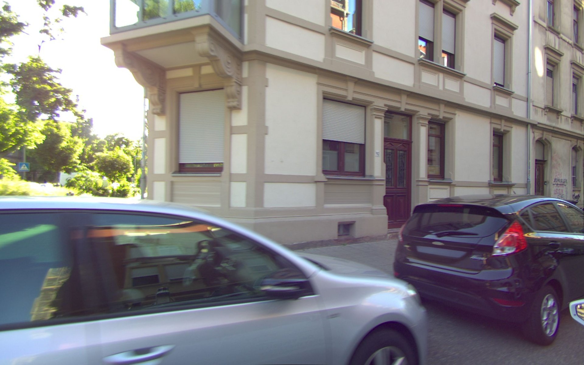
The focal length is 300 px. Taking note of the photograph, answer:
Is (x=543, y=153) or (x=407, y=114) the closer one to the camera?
(x=407, y=114)

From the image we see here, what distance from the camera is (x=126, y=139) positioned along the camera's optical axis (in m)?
51.4

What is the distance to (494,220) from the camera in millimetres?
3037

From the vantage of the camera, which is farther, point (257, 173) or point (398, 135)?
point (398, 135)

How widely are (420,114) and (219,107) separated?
5.68 m

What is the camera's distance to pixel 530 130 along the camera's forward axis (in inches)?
489

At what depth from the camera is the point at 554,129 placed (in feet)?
44.1

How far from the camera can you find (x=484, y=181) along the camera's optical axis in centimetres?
1060

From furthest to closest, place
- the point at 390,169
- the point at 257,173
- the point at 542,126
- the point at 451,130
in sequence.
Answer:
1. the point at 542,126
2. the point at 451,130
3. the point at 390,169
4. the point at 257,173

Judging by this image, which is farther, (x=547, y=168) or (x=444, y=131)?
(x=547, y=168)

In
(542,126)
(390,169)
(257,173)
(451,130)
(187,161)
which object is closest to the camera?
(257,173)

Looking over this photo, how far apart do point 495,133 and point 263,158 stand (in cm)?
999

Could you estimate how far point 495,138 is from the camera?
11.6 meters

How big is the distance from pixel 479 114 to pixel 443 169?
8.56 ft

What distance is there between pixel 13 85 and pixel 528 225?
850 inches

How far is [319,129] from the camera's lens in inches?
271

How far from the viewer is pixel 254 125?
6097 mm

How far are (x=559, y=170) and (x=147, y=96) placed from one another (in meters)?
17.4

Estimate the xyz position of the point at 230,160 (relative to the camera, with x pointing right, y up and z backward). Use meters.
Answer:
(-1.34, 0.49, -6.26)

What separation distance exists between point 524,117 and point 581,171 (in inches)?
281

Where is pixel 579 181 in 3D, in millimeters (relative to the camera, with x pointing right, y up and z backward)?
(14622, 147, -15346)

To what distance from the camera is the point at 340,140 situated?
7.54 meters

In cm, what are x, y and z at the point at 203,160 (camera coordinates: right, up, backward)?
(-206, 53, -682)
